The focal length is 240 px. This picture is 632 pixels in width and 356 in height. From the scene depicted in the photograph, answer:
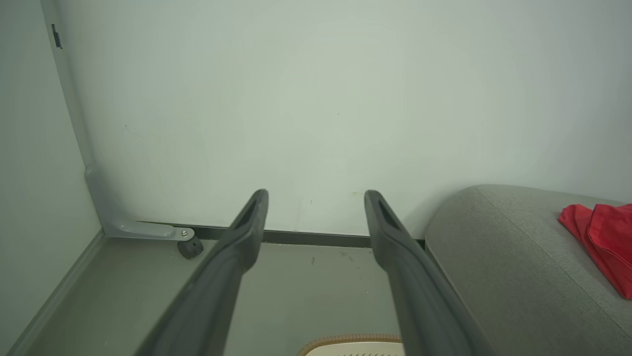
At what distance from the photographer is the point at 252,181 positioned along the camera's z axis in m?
0.63

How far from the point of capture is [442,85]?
1.761ft

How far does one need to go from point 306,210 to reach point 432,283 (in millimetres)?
637

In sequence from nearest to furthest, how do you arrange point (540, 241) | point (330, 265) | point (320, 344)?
point (320, 344), point (540, 241), point (330, 265)

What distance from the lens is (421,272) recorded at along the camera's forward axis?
0.262 ft

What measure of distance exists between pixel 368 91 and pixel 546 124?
0.52 m

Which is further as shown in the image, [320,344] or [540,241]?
[540,241]

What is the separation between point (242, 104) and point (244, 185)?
0.688ft

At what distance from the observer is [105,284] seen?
546 mm

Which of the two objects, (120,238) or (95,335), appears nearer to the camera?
(95,335)

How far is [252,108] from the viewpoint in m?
0.52

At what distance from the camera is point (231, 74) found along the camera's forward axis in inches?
18.81

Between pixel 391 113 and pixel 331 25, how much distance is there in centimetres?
23.1

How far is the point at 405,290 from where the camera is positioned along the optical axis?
0.08 meters

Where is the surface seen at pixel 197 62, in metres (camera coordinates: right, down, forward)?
(-0.234, -0.254, 0.456)

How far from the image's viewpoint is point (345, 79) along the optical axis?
51.0 centimetres

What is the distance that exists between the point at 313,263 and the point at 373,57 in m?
0.56

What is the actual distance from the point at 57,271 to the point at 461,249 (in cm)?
90.4

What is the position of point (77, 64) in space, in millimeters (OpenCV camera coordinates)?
(-459, -244, 423)

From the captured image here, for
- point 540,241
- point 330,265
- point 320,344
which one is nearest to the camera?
point 320,344

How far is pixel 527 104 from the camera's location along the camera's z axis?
22.91 inches

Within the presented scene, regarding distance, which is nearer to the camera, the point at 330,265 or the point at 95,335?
the point at 95,335

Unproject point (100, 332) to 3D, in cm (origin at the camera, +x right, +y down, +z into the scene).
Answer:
(-45.0, 29.1, 46.8)
